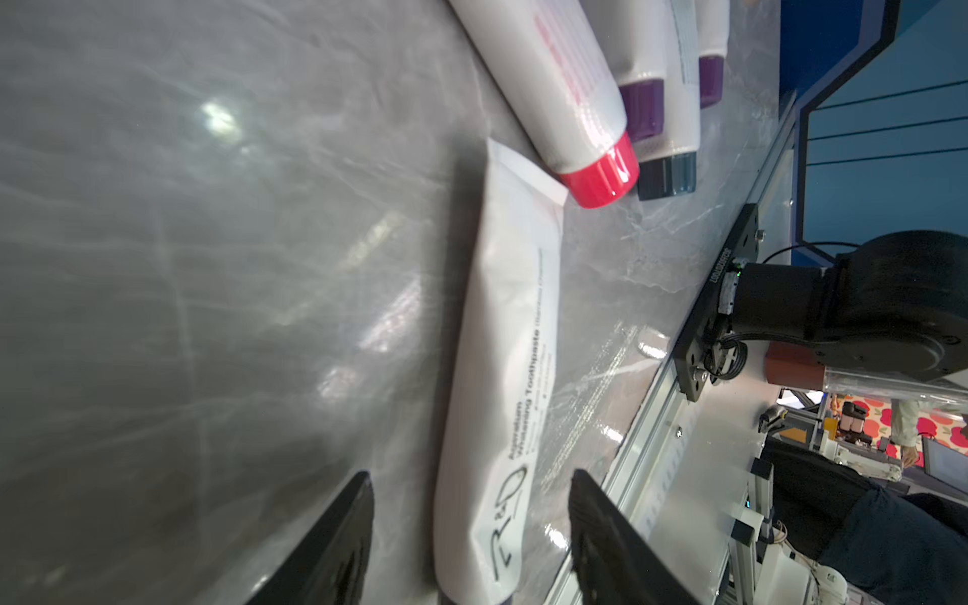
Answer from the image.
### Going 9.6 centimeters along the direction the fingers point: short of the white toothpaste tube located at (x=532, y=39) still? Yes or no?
No

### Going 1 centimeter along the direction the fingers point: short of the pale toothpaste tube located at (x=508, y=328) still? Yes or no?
Yes

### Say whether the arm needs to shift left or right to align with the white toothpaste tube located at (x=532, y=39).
Right

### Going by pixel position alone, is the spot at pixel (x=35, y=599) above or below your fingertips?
Below

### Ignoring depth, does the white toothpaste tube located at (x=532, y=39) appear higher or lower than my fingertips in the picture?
Higher

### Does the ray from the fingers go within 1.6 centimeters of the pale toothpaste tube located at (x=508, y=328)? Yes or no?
No

